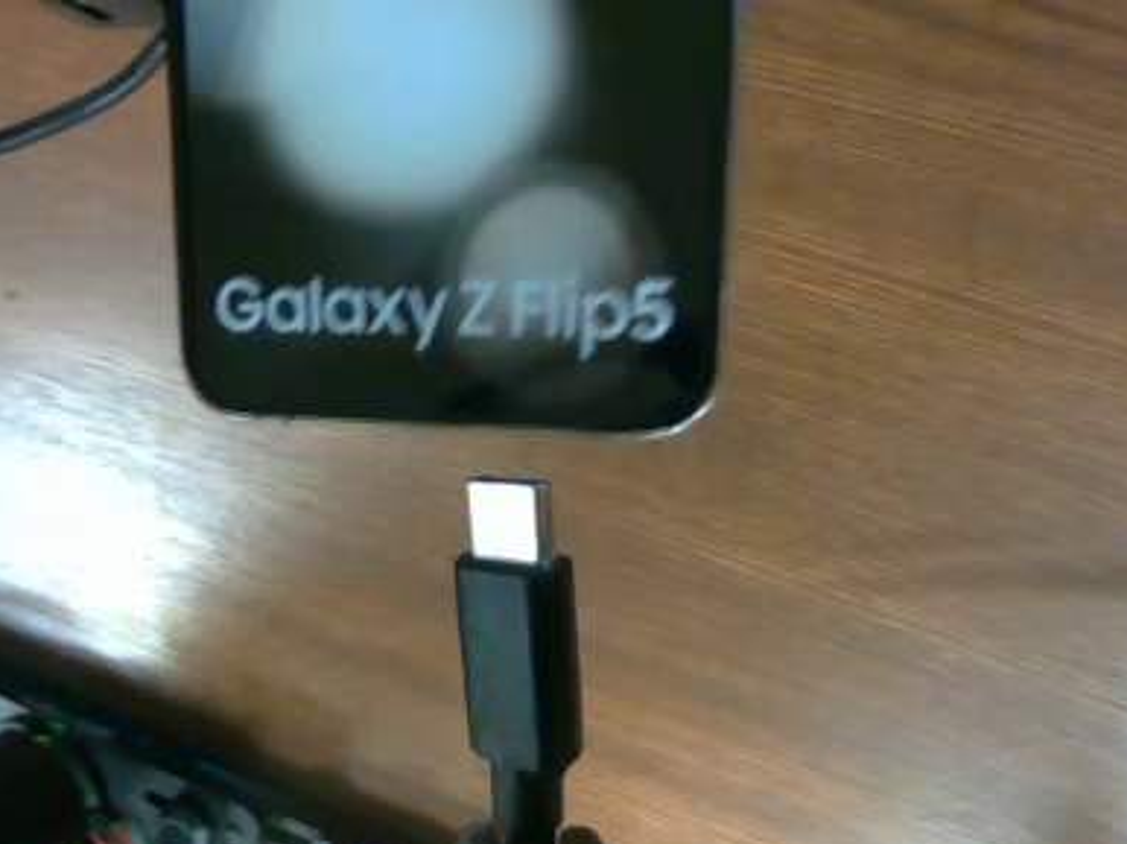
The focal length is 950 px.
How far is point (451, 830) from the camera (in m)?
0.38
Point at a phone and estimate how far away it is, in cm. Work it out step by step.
Position in the image: (451, 156)
Edges: (179, 216), (725, 216)
Span in pixels = 725 - 179 = 546 px
True span ≈ 6.8 cm
Distance = focal length * true span / span in pixels = 950 * 6.8 / 546 = 11.8 cm
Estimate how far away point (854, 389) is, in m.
0.30
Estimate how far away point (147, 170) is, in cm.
35.8
